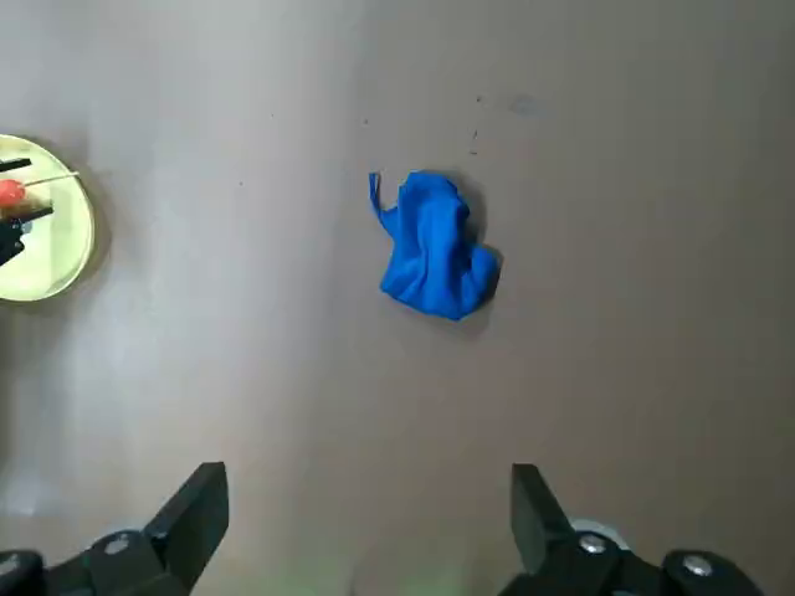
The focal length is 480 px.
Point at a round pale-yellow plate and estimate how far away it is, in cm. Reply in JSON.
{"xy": [59, 242], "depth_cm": 54.0}
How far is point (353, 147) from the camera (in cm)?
52.6
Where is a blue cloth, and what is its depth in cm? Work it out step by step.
Location: (440, 273)
Opposite edges: (426, 172), (444, 316)
Size in pixels = √((444 − 426)² + (316 − 172)²) = 145 px
Actual size ≈ 15.4 cm
Depth = focal length × actual size / size in pixels = 480 × 15.4 / 145 = 51.0 cm
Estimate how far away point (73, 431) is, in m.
0.598
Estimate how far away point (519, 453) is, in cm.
58.8
